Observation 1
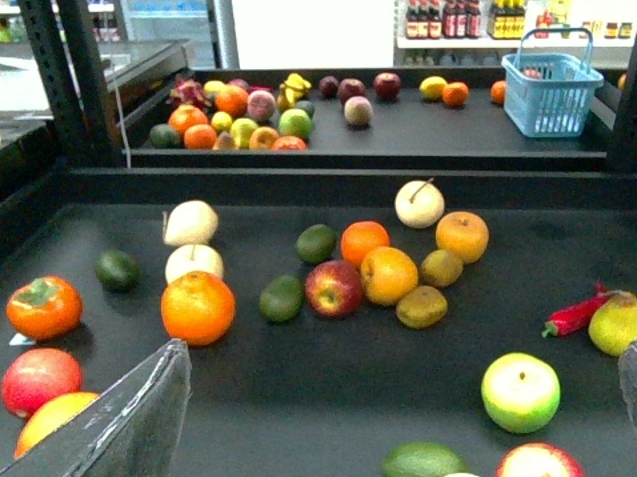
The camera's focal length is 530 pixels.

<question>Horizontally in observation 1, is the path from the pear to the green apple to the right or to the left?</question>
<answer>left</answer>
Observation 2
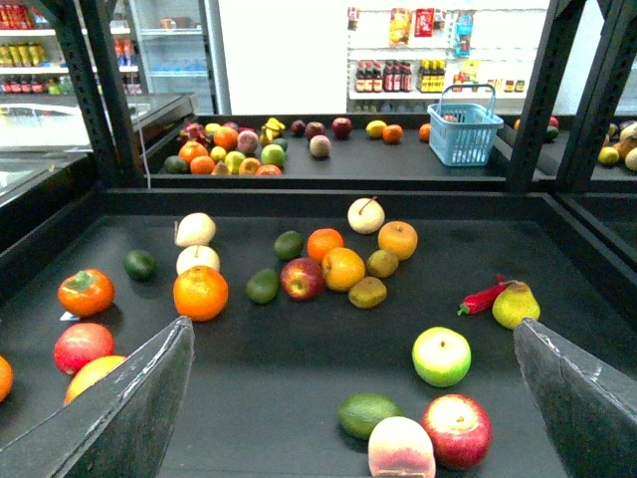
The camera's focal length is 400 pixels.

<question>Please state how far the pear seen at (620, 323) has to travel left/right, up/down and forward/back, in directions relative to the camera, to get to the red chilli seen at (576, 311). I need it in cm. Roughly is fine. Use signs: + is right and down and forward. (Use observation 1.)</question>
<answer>[-3, -1, 7]</answer>
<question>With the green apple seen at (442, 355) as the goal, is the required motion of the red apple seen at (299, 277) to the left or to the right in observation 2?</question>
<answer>right</answer>
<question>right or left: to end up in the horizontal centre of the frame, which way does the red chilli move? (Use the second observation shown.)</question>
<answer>left</answer>
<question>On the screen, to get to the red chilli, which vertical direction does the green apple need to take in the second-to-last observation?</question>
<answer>up</answer>
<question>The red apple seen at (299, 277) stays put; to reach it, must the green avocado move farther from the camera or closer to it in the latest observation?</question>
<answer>farther</answer>
